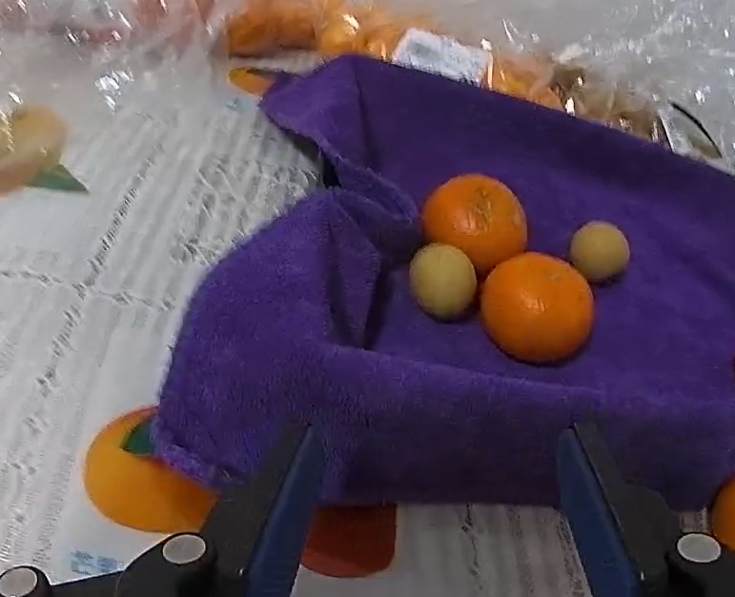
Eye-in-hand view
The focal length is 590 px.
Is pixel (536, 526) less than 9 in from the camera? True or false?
True.
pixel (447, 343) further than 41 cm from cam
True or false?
False.
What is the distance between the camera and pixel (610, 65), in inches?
Maybe 14.3 in.
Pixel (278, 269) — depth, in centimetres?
The camera is 15.3 cm from pixel (278, 269).
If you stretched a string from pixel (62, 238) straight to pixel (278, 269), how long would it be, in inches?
~3.8 in
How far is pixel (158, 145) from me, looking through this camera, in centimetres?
Somewhere near 24.8 cm.
